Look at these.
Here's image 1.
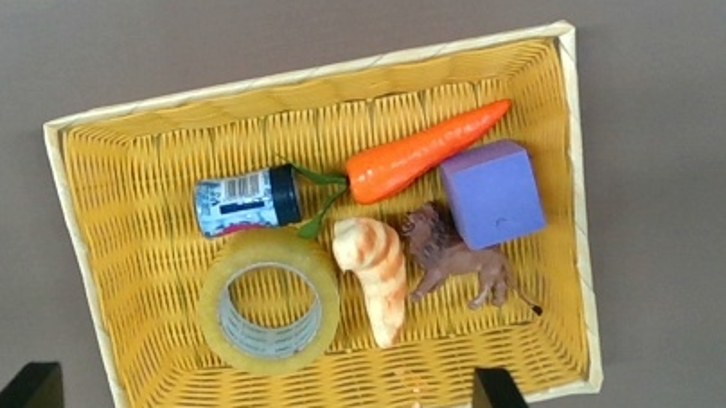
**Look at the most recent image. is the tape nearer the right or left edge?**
left

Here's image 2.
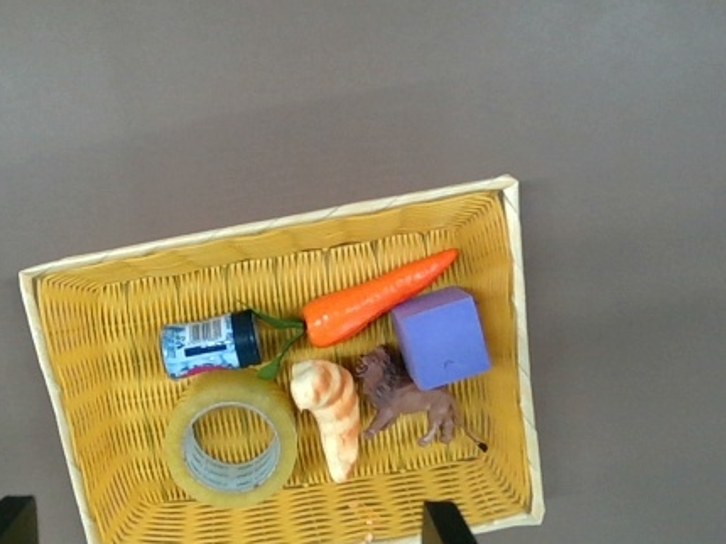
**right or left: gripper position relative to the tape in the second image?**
right

